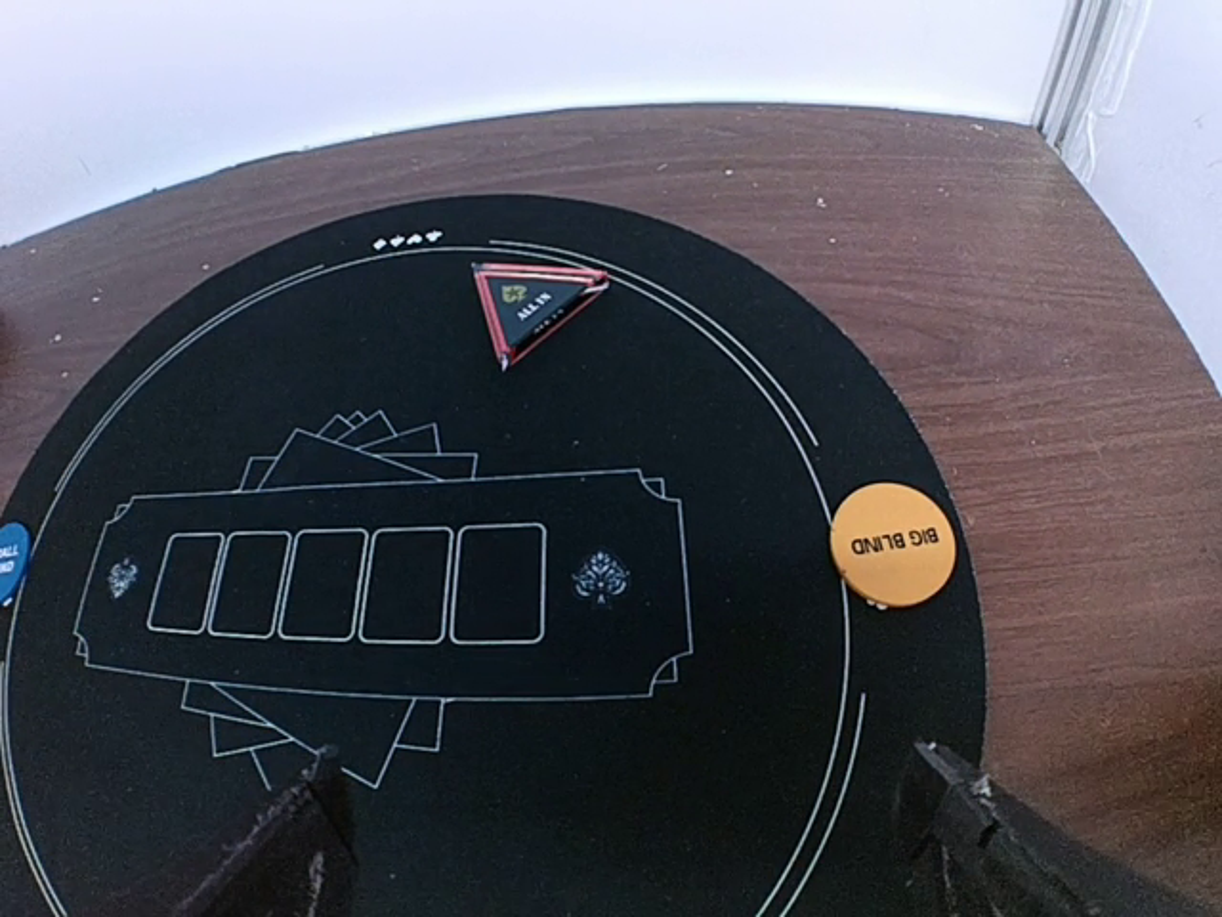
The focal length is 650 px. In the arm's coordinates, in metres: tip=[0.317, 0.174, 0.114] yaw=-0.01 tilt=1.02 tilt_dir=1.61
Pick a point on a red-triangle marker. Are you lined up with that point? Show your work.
Red-triangle marker: pixel (527, 300)
Spot straight below the gripper: (657, 821)
Offset right in the picture ~ -0.051 m
Offset up in the picture ~ 0.216 m
Picture right, in the arm's axes = (cos(yaw), sin(yaw)) = (cos(-0.01), sin(-0.01)) = (1.000, -0.010)
Picture up, in the arm's axes = (-sin(yaw), cos(yaw)) = (0.010, 1.000)
Move = offset right * picture right + offset up * picture up = -0.051 * (1.000, -0.010) + 0.216 * (0.010, 1.000) = (-0.049, 0.217) m
Target = tip + move = (0.317, 0.174) + (-0.049, 0.217) = (0.268, 0.391) m
Distance to move = sqrt((-0.049)**2 + 0.217**2) = 0.222 m
Lined up (within 0.02 m)? 0.222 >= 0.02, so no
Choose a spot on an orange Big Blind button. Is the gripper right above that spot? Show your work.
Orange Big Blind button: pixel (892, 535)
Spot straight below the gripper: (657, 821)
Offset right in the picture ~ 0.089 m
Offset up in the picture ~ 0.093 m
Picture right, in the arm's axes = (cos(yaw), sin(yaw)) = (cos(-0.01), sin(-0.01)) = (1.000, -0.010)
Picture up, in the arm's axes = (-sin(yaw), cos(yaw)) = (0.010, 1.000)
Move = offset right * picture right + offset up * picture up = 0.089 * (1.000, -0.010) + 0.093 * (0.010, 1.000) = (0.090, 0.092) m
Target = tip + move = (0.317, 0.174) + (0.090, 0.092) = (0.407, 0.266) m
Distance to move = sqrt(0.090**2 + 0.092**2) = 0.129 m
Lined up (within 0.02 m)? 0.129 >= 0.02, so no
